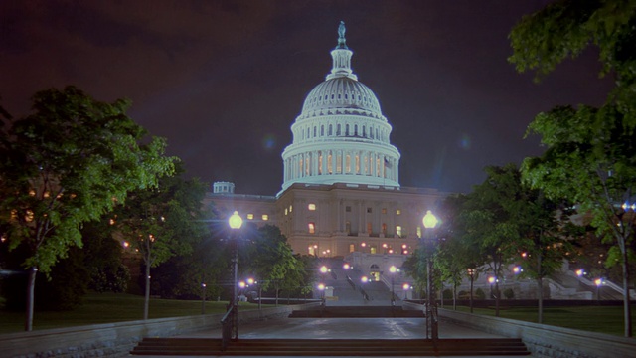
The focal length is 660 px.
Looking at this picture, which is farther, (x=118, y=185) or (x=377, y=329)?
(x=377, y=329)

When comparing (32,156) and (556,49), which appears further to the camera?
(32,156)

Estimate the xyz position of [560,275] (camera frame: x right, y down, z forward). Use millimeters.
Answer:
(29115, 11610, 78562)

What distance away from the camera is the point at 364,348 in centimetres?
2459

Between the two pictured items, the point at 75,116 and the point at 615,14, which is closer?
the point at 615,14

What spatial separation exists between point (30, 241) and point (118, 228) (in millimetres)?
11048

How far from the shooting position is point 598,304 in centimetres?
5647

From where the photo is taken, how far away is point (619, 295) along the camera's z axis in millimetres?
68562

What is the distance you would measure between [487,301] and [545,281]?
58.2 feet

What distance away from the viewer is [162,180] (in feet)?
110

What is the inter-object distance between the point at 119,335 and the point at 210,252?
17013 millimetres

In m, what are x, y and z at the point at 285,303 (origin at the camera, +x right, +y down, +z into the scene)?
(-3.68, 14.21, 74.69)

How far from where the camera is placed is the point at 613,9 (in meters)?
9.28

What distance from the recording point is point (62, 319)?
35.4 m

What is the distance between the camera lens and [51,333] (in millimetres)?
19312

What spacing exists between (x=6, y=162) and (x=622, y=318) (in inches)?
1278

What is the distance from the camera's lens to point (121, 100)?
2241 cm

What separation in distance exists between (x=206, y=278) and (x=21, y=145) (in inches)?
912

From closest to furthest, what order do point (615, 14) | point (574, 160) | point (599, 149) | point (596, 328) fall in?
point (615, 14) → point (599, 149) → point (574, 160) → point (596, 328)

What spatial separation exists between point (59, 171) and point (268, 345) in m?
10.1

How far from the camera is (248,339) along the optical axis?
2641 cm

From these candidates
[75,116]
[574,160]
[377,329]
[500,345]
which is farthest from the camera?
[377,329]

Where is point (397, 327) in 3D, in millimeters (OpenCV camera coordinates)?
(4610, 8561, 37781)
